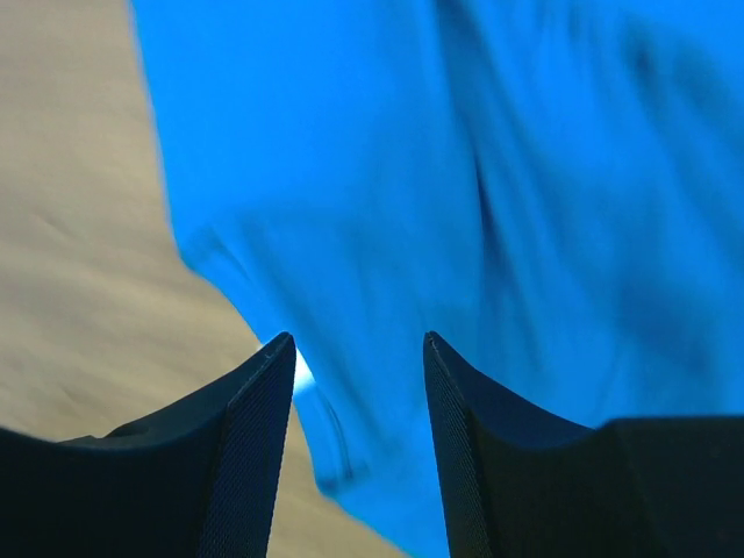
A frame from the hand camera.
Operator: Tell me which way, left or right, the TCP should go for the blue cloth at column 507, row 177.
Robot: right
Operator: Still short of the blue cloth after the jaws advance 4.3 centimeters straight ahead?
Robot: Yes
